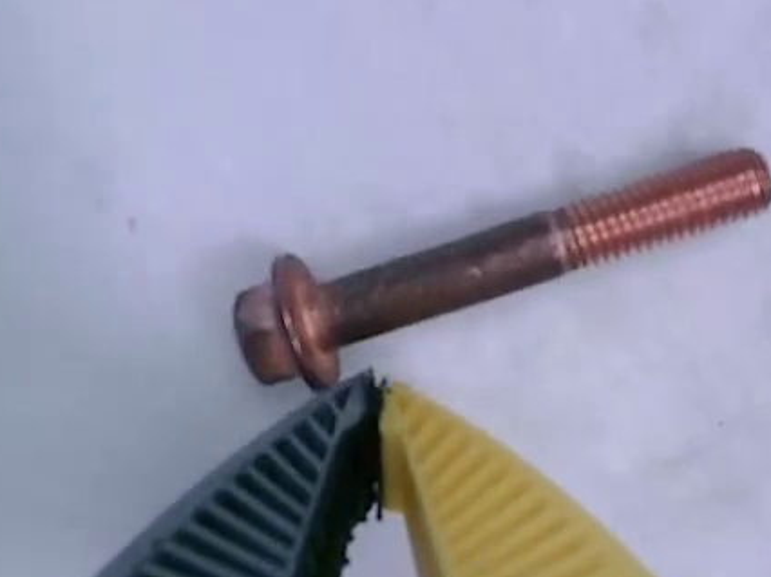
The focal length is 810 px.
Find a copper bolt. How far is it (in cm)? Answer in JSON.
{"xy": [491, 261], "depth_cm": 11.6}
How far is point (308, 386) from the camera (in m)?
0.132
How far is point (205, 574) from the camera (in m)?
0.087
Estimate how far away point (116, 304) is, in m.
0.129
